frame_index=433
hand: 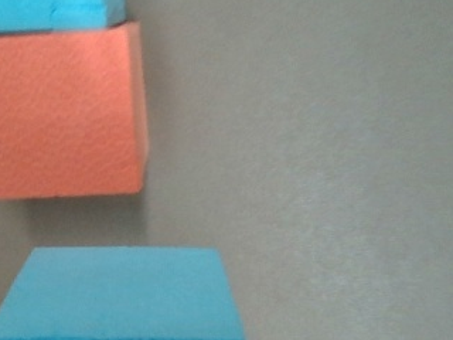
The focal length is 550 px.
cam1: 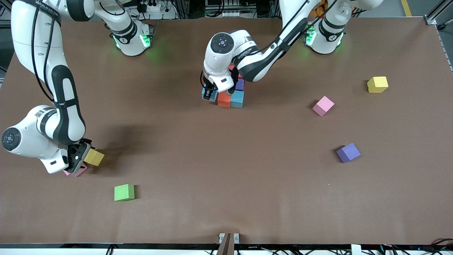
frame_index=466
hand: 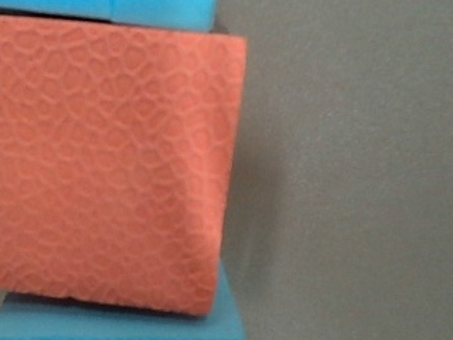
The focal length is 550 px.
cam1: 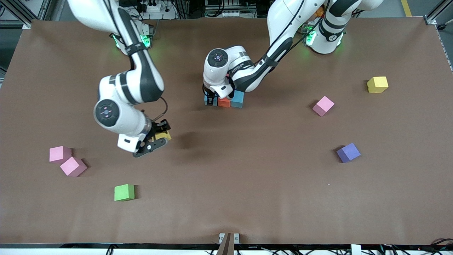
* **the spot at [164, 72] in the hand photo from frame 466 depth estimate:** 10.6 centimeters
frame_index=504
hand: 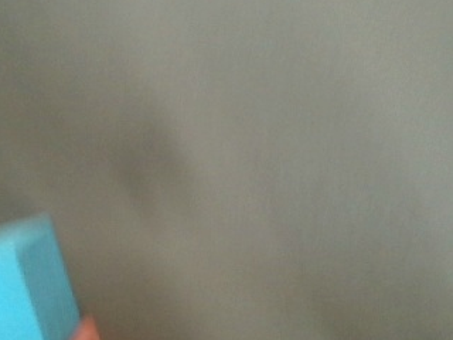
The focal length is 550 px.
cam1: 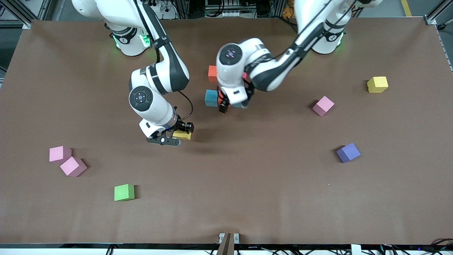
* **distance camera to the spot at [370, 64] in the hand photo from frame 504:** 27.6 centimeters
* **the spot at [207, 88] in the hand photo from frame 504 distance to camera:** 27.2 centimeters
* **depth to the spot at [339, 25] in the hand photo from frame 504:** 27.3 centimeters
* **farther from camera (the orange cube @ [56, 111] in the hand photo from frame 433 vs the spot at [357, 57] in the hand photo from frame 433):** the spot at [357, 57] in the hand photo from frame 433
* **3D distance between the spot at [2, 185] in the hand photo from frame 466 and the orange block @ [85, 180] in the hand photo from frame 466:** 1.8 centimeters
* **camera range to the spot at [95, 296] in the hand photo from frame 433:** 13.4 centimeters
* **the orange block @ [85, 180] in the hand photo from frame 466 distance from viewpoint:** 11.0 centimeters
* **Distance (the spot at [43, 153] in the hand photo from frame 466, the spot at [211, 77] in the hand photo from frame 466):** 3.7 centimeters
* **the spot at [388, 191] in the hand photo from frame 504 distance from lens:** 28.3 centimeters
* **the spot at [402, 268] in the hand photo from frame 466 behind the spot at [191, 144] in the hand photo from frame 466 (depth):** 7.4 centimeters
